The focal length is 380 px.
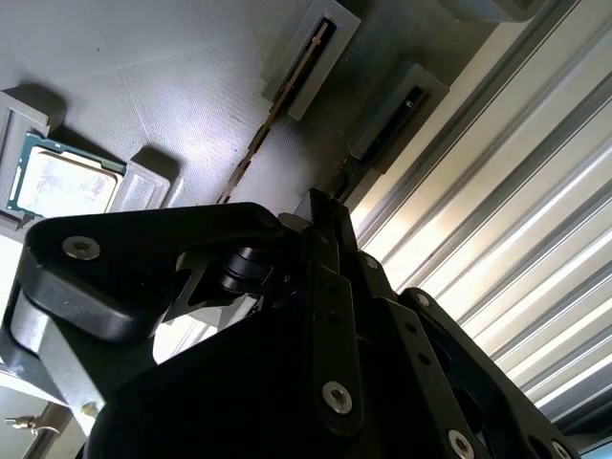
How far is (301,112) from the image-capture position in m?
0.130

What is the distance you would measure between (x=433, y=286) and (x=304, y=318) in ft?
0.453

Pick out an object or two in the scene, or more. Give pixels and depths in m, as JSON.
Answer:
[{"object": "ram", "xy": [255, 139], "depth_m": 0.150}]

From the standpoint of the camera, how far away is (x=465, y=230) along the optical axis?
181 mm

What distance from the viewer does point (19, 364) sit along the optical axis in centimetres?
7.8

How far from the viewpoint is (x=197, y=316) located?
194mm

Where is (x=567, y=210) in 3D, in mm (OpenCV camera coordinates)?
(124, -8, 176)

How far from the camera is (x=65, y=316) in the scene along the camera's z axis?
68mm

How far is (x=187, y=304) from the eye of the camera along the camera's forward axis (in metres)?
0.109

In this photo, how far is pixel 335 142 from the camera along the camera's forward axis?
0.153m

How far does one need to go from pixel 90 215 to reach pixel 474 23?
0.137 m

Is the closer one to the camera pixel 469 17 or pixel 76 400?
pixel 76 400

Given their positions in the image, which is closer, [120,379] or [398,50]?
[120,379]

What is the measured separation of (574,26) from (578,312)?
15.0cm

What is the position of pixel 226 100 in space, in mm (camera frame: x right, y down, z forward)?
(-30, -49, 143)

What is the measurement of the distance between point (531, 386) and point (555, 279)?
88mm

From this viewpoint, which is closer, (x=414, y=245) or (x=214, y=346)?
(x=214, y=346)

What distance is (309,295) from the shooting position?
85mm
